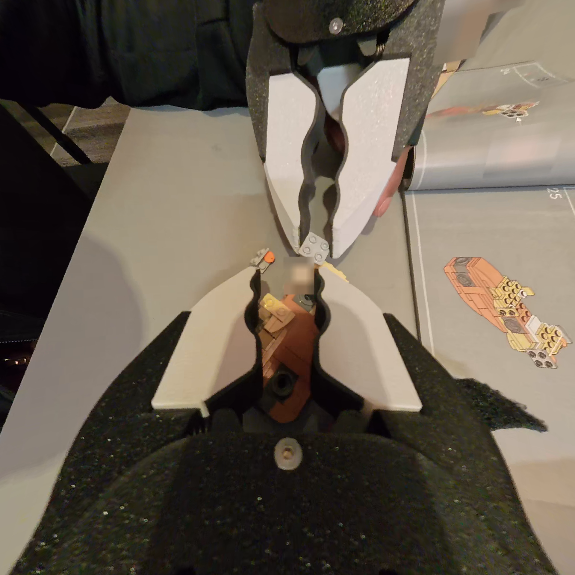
> Calculate the distance from point (x=48, y=181) to point (x=313, y=460). Use cm. No need to be exact. Reply in plain English.
The distance is about 32 centimeters.
> Calculate the distance from point (x=17, y=476) to point (x=95, y=469). Use cm. No need to be exact. Reply in plain English.
The distance is about 17 centimeters.
> Calculate the distance from point (x=437, y=251) to point (x=72, y=410). Use cm. No need to be exact. Reply in plain English.
The distance is about 26 centimeters.
> does point (x=95, y=469) exceed 9 centimeters in distance from the camera
no
> what depth is point (x=437, y=251) at
Use cm. No need to be exact. Reply in plain English.
16 centimeters or so.
> Which is farther away in this picture, point (x=17, y=476) or point (x=313, y=460)? Reply in plain English.
Point (x=17, y=476) is the more distant one.
> Depth difference? point (x=48, y=181) vs. point (x=72, y=410). Use cm. No need to be exact. Reply in plain English.
My estimate is 7 centimeters.
